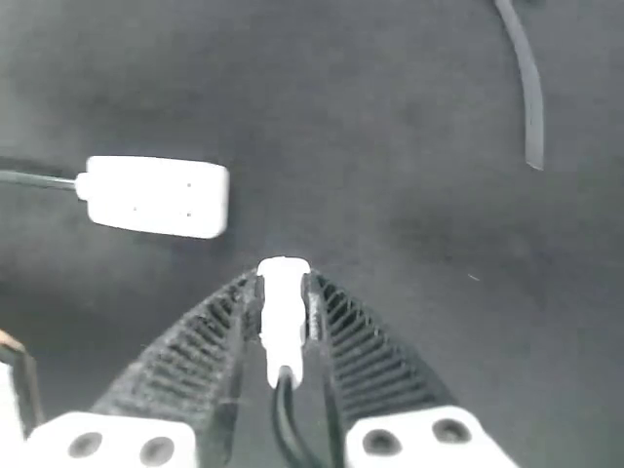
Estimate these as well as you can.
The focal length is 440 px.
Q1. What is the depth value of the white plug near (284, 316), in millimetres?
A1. ~121 mm

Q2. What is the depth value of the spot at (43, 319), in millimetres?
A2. ~211 mm

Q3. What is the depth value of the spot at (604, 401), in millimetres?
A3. ~197 mm

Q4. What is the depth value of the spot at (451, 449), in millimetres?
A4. ~73 mm

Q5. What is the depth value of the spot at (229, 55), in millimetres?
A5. ~181 mm

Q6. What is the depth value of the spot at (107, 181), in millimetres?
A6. ~181 mm

